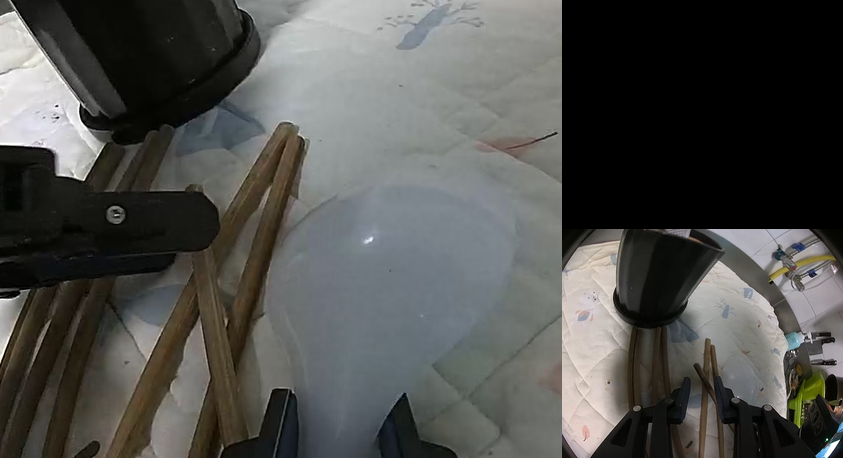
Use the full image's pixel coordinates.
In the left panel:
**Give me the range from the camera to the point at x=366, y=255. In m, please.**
0.151m

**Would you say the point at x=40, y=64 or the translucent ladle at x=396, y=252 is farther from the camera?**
the point at x=40, y=64

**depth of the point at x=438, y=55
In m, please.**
0.204m

